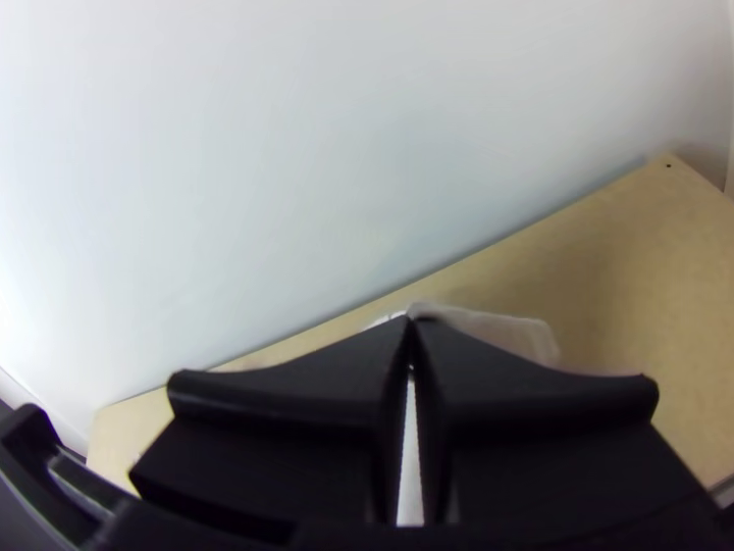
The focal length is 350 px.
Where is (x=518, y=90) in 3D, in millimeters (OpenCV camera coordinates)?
(145, -180, 284)

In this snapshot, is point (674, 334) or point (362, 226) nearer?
point (674, 334)

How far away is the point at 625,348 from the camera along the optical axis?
0.216m

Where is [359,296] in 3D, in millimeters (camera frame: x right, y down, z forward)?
(-10, 26, 441)

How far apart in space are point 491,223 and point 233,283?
317 millimetres

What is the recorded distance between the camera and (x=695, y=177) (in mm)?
244

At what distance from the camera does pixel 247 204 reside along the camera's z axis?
0.343 m

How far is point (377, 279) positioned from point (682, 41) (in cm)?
52.0

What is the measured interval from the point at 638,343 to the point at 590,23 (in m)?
0.314

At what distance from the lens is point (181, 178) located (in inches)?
12.33

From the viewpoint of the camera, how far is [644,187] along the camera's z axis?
281 mm

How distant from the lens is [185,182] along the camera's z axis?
0.316m

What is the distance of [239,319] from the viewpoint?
0.450 m

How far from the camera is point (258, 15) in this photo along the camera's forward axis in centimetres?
22.3

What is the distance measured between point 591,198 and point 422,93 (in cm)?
21.5

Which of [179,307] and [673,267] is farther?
[179,307]

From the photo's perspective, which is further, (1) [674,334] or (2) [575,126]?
(2) [575,126]
